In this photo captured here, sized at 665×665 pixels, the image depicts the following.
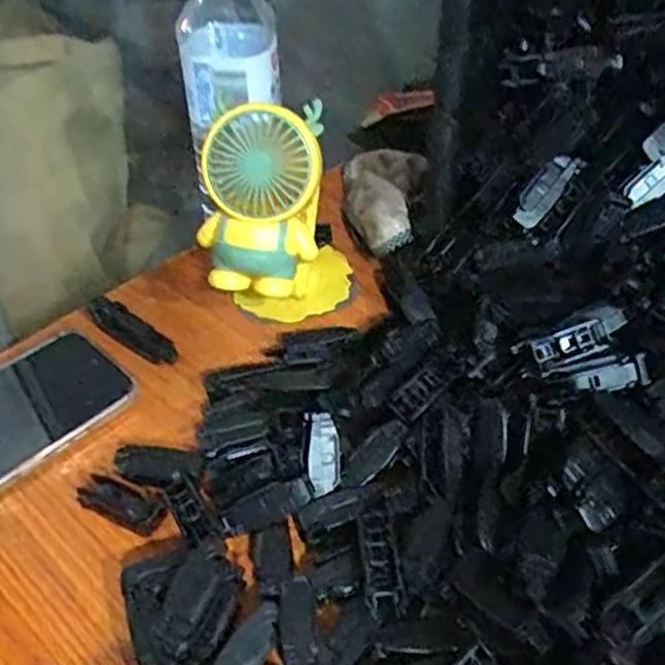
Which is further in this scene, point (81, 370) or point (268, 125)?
point (81, 370)

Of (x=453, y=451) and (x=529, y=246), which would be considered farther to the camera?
(x=529, y=246)

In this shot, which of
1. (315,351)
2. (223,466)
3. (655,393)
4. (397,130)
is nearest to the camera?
(655,393)

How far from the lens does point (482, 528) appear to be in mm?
327

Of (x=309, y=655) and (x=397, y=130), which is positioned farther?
(x=397, y=130)

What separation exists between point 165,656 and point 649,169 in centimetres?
35.8

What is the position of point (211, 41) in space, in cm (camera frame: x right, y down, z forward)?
(-8.5, -20.3, 49.5)

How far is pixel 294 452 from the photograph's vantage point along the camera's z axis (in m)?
0.38

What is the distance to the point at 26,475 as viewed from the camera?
390mm

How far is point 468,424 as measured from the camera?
370 mm

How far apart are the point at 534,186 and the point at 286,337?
182 millimetres

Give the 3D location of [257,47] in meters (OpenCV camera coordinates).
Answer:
(-0.050, -0.190, 0.473)

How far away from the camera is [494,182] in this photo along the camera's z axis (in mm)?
438

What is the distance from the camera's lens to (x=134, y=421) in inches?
16.59

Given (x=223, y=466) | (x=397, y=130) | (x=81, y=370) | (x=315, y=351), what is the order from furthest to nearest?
(x=397, y=130), (x=81, y=370), (x=315, y=351), (x=223, y=466)

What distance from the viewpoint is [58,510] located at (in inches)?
15.01

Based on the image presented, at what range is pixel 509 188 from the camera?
42.6 centimetres

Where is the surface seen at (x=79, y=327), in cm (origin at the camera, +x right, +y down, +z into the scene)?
(-16.5, -0.3, 46.3)

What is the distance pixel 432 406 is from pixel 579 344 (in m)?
0.08

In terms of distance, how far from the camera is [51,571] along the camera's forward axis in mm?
354

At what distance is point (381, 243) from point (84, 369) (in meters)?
0.25

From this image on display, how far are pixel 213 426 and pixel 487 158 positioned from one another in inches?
9.38

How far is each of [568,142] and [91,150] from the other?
47.6cm
